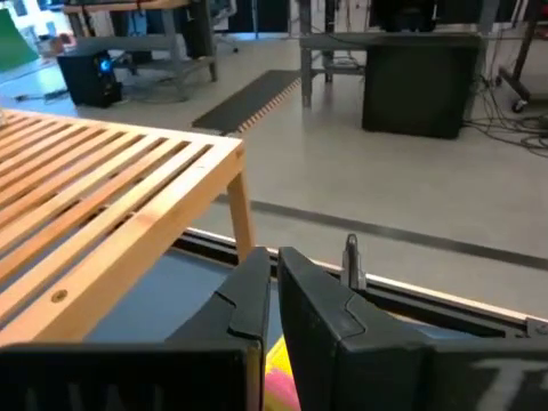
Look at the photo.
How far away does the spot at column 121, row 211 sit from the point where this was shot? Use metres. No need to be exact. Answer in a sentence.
The camera sees the spot at column 121, row 211 at a depth of 0.24 metres.
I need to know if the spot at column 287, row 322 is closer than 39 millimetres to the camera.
no
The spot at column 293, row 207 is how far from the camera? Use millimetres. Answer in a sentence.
The estimated depth of the spot at column 293, row 207 from the camera is 1965 millimetres.
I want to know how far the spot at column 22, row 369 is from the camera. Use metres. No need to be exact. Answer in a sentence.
The spot at column 22, row 369 has a depth from the camera of 0.03 metres.
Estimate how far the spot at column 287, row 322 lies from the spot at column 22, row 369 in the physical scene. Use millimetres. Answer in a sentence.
A straight line from the spot at column 22, row 369 to the spot at column 287, row 322 would be 66 millimetres long.
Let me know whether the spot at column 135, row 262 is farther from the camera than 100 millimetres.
yes
